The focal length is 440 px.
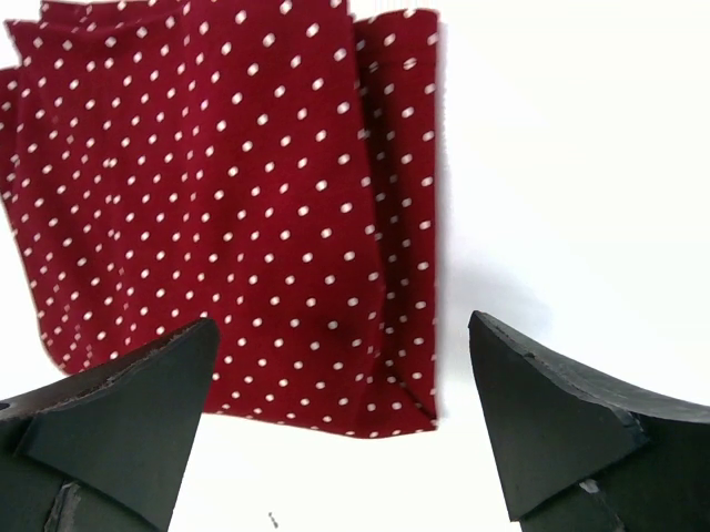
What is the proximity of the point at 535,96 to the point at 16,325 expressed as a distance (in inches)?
14.48

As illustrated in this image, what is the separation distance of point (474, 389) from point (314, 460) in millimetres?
103

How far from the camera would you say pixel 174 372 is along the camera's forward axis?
0.372 ft

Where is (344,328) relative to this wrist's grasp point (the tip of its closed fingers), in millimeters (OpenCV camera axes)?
(-2, 9, 46)

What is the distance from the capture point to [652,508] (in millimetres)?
60

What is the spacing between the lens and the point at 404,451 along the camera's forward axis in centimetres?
22.0

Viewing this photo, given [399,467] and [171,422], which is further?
[399,467]

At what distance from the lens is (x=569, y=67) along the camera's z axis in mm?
158

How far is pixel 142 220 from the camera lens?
21.3cm

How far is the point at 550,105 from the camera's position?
16.3 centimetres

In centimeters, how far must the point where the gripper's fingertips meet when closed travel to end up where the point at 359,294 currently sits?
4.0

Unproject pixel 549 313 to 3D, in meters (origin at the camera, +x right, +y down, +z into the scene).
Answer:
(0.079, 0.020, 0.180)

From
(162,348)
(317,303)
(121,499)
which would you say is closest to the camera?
(121,499)

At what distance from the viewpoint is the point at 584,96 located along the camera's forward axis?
159mm

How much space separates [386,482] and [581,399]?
0.179m

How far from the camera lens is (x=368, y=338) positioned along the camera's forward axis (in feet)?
0.637

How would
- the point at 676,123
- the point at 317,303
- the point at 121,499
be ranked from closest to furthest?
the point at 121,499
the point at 676,123
the point at 317,303

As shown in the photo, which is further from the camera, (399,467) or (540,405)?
(399,467)

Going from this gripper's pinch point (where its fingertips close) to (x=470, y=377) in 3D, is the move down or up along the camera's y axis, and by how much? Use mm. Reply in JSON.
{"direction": "down", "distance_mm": 32}

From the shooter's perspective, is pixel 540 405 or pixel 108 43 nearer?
pixel 540 405

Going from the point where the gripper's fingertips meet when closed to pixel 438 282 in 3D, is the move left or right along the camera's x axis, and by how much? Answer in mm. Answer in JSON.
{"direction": "right", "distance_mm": 40}

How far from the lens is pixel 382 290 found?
18.7 centimetres

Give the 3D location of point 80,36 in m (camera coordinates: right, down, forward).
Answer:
(-0.128, -0.105, 0.197)

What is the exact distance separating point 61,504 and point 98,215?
18.7cm

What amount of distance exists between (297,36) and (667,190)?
14.8cm

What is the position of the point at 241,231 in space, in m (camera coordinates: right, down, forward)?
(-0.053, -0.016, 0.194)

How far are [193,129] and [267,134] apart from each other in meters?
0.035
